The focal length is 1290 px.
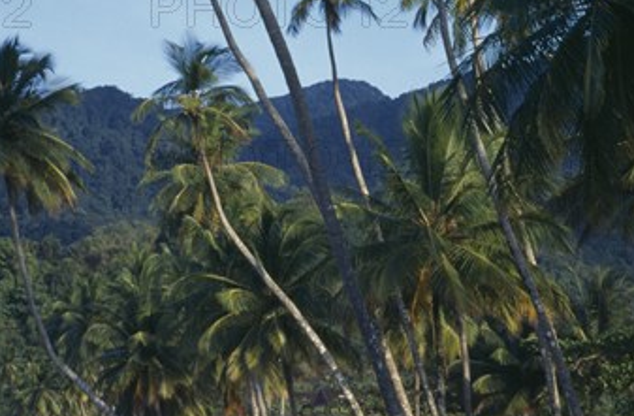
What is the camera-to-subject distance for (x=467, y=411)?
29516 millimetres

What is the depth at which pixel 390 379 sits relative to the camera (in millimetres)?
20837

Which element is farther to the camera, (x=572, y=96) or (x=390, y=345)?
(x=390, y=345)

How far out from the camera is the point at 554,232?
95.6ft

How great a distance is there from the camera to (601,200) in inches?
915

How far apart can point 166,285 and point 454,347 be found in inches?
642

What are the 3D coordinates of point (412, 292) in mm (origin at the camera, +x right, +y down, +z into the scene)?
(2141, 1890, 28822)

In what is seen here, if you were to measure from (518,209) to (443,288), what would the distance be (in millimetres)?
2834

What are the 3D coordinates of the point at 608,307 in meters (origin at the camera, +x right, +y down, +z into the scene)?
(10.22, 3.50, 45.19)

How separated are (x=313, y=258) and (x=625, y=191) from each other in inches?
460

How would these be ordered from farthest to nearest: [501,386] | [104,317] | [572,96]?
[104,317] > [501,386] > [572,96]

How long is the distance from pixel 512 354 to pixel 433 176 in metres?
17.5

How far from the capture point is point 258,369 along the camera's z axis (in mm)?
39042

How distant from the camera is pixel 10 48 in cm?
3282

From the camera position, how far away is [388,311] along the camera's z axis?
1241 inches

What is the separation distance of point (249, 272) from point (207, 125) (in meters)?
4.74

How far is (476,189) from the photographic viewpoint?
1119 inches

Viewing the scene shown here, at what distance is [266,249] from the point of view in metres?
36.8

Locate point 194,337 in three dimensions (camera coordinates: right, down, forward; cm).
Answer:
(-356, 378, 3766)

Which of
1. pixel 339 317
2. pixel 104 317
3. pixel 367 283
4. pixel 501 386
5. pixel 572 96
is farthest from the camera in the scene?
pixel 104 317

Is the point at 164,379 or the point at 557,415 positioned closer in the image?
the point at 557,415

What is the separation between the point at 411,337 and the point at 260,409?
1618 cm
